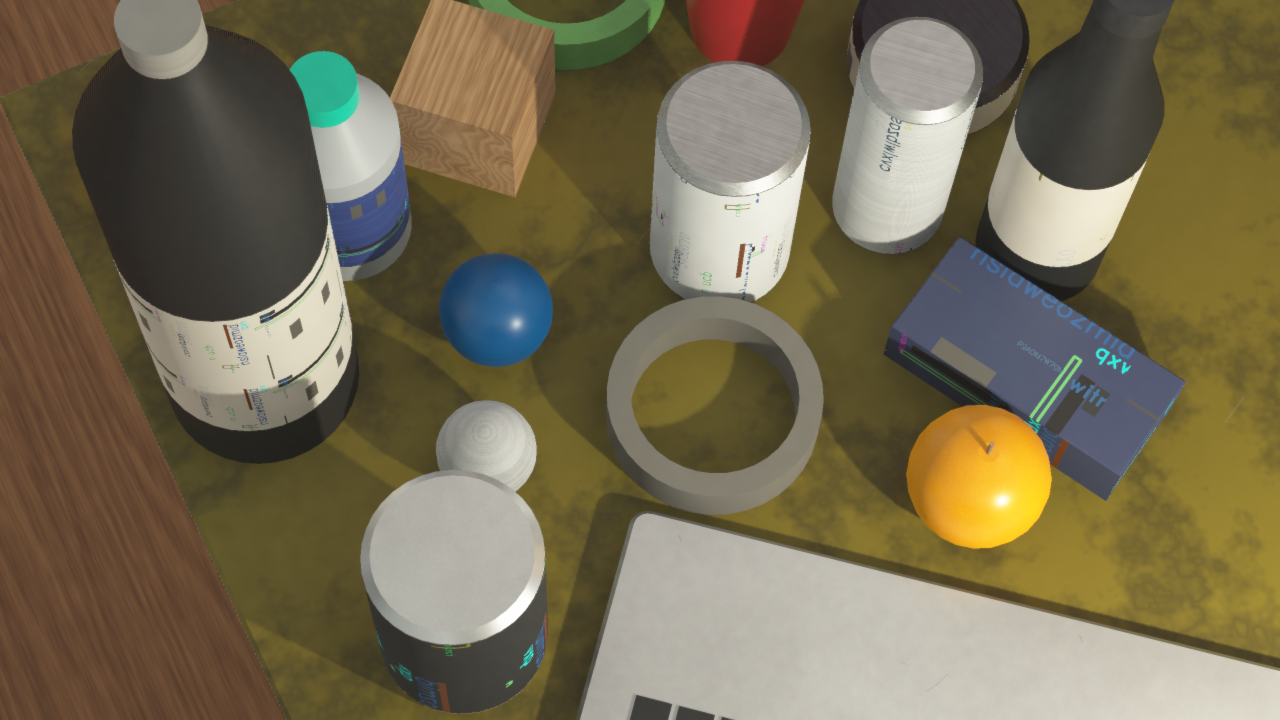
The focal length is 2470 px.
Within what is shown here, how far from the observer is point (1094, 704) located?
106.9cm

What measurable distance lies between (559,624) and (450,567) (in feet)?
0.389

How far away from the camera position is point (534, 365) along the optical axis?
1141 mm

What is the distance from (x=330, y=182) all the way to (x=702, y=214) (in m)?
0.162

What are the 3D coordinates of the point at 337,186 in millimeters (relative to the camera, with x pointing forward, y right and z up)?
(1070, -131, 75)

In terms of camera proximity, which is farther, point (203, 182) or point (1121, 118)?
point (1121, 118)

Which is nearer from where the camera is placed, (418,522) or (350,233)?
(418,522)

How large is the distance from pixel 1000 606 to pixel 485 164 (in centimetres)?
31.3

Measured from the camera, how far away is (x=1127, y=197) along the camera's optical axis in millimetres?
1082

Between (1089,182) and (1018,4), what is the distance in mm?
170

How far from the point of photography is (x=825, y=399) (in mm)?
1137

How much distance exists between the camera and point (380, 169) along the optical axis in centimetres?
107.6

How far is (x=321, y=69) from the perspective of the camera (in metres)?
1.048

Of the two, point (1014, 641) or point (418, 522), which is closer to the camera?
point (418, 522)

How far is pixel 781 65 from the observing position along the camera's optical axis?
1.208 metres

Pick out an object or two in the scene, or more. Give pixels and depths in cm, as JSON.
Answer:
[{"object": "box", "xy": [1033, 365], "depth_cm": 111.0}, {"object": "block", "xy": [475, 95], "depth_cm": 112.9}]

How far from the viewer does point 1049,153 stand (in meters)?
1.039

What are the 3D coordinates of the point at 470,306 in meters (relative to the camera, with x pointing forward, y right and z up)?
(1.099, -0.075, 0.024)
